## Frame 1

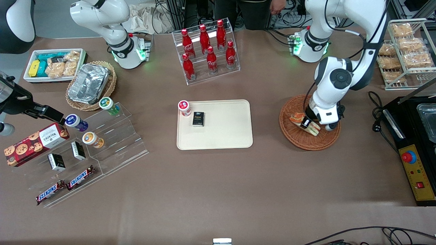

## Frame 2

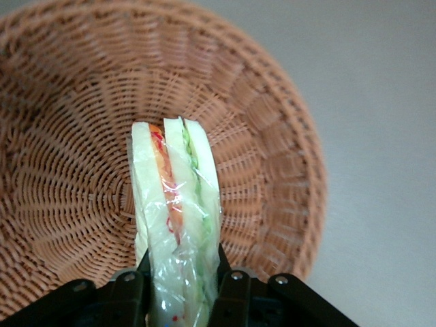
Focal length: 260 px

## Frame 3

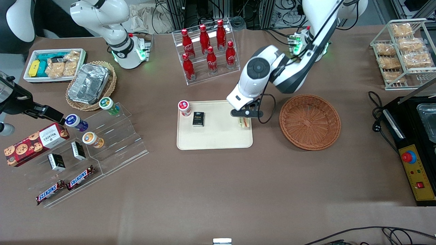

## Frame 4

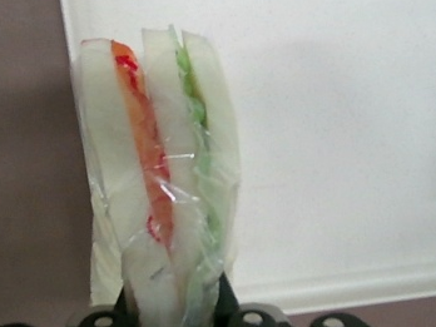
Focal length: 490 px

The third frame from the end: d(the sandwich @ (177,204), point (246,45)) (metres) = 0.118
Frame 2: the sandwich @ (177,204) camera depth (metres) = 0.137
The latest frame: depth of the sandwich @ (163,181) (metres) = 0.138
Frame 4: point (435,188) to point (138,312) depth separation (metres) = 0.189
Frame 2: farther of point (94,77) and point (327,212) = point (327,212)
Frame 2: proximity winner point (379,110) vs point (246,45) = point (246,45)
